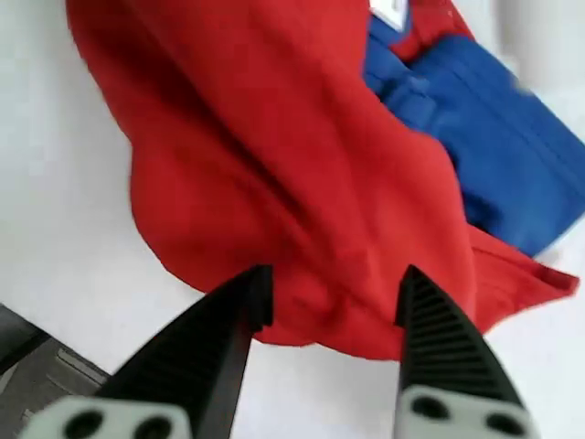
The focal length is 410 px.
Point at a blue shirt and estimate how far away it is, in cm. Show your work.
Location: (494, 155)
Opposite edges: (370, 27), (569, 226)
Apparent size = √((569 - 370)² + (226 - 27)²) = 281 px
Actual size ≈ 13.8 cm
Distance from the camera = focal length · actual size / apparent size = 410 · 13.8 / 281 = 20.1 cm
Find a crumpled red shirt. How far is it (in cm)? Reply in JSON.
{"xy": [274, 164], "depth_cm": 18.5}
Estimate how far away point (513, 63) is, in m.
0.198
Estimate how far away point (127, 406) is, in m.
0.075
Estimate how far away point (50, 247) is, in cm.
24.2
